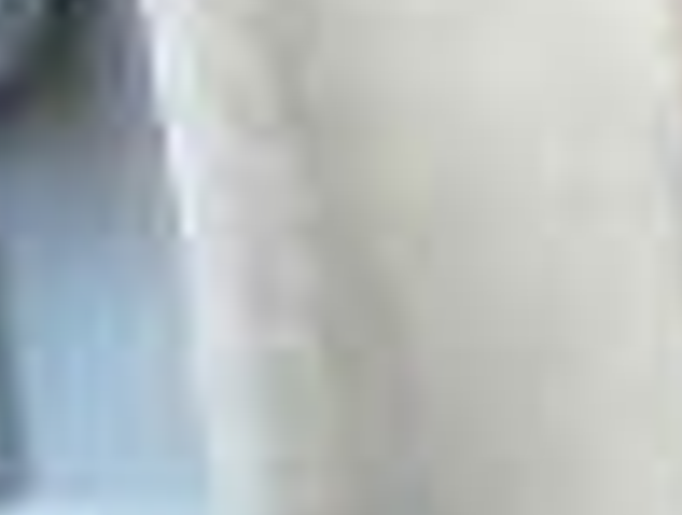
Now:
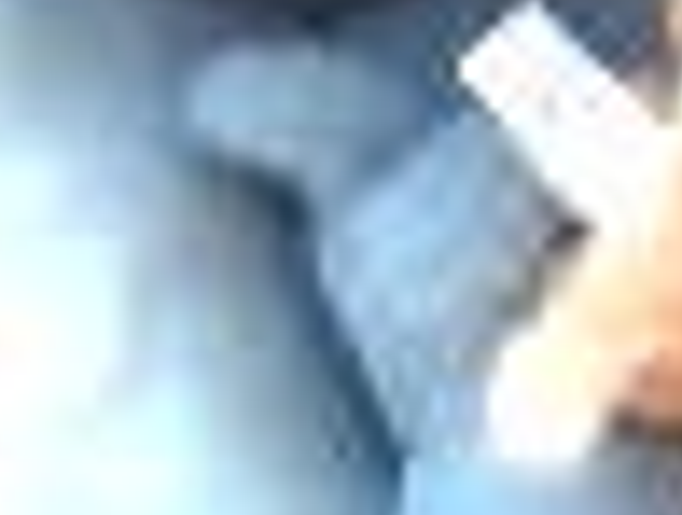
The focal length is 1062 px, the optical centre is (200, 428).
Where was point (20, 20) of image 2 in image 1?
out of view
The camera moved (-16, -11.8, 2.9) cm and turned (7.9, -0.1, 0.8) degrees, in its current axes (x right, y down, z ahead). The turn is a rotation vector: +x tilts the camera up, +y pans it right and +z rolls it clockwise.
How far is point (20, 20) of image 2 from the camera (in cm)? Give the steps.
Same point in image 1: out of view, so can't triangulate
Depth by eye: about 22.5 cm
